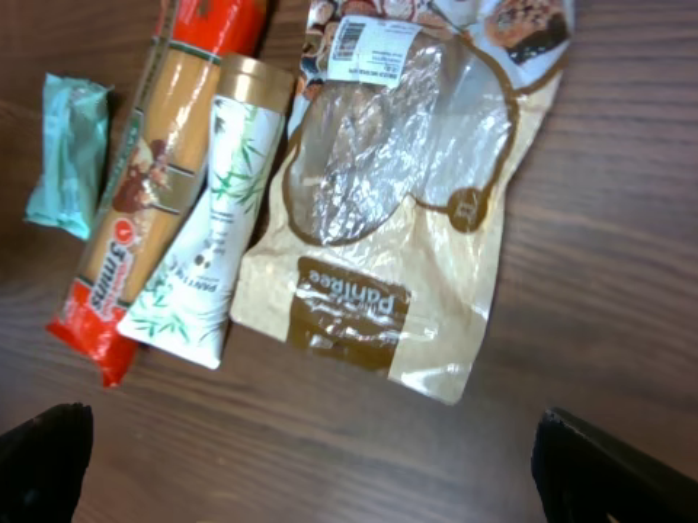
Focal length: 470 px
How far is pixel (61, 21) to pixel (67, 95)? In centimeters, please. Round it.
around 10 centimeters

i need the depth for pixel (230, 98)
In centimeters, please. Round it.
around 28 centimeters

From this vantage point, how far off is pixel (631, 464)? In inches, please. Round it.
around 3 inches

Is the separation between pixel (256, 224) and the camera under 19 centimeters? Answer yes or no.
no

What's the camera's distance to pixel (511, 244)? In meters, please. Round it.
around 0.27 meters

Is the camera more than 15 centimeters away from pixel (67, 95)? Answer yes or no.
yes

